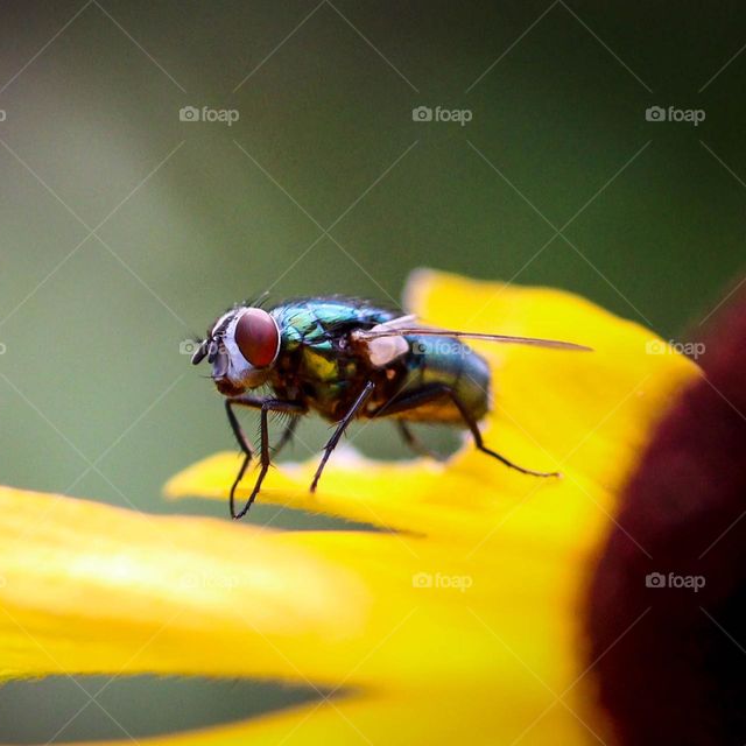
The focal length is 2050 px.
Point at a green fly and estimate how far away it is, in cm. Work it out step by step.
Pixel: (349, 373)
Endpoints: (195, 363), (586, 349)
Apparent span = √((586 − 195)² + (363 − 349)²) = 391 px
Real span ≈ 1.1 cm
Depth = focal length × real span ÷ apparent span = 2050 × 1.1 ÷ 391 = 5.8 cm
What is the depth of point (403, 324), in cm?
5.5
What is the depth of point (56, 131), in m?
0.065
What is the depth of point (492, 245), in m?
0.061
